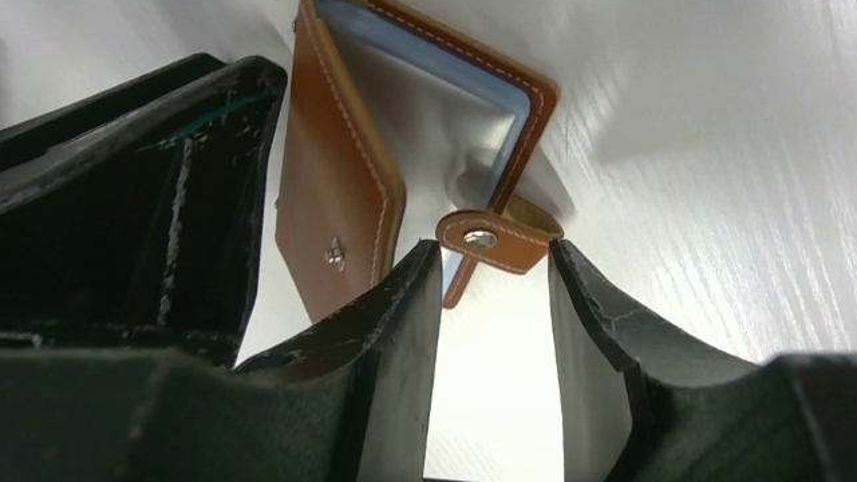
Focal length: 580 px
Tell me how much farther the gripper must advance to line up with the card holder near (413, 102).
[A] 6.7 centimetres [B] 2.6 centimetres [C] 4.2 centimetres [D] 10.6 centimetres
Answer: C
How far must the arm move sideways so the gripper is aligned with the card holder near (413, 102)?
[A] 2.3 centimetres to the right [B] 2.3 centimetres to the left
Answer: B
